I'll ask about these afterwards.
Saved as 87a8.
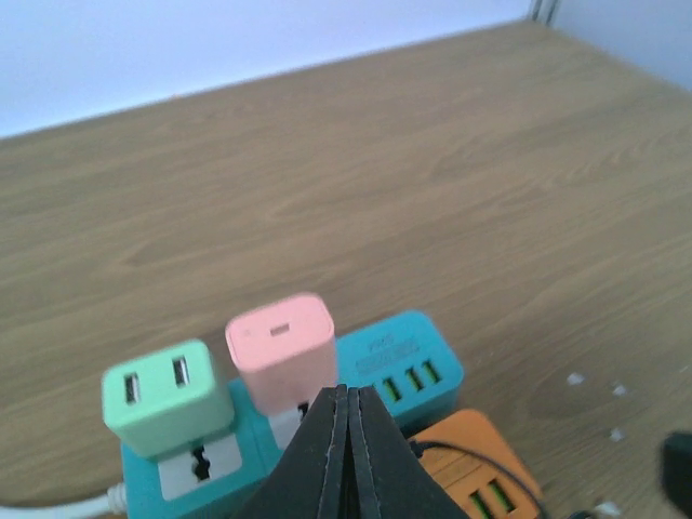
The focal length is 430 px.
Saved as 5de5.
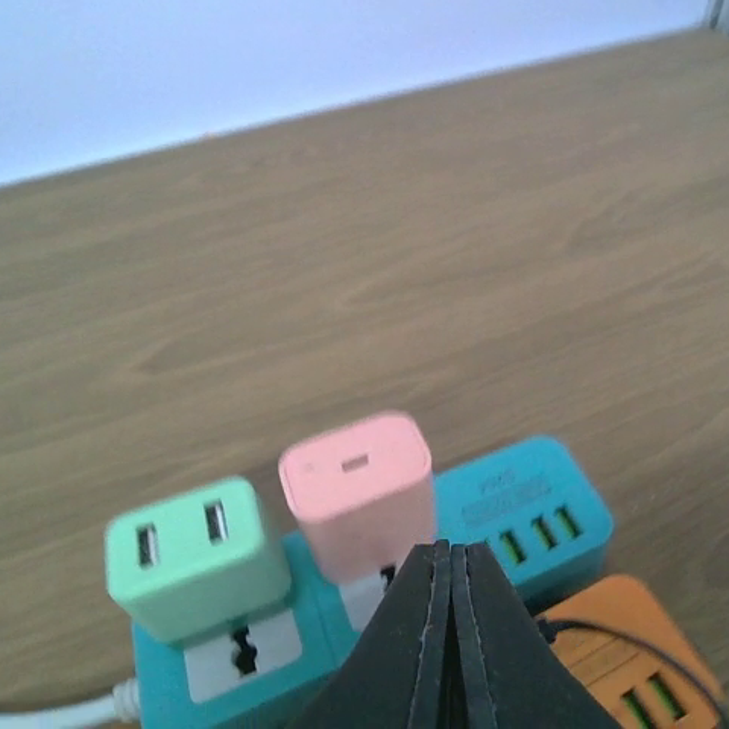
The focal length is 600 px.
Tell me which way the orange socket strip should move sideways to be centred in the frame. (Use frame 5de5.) left
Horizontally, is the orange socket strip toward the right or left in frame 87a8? right
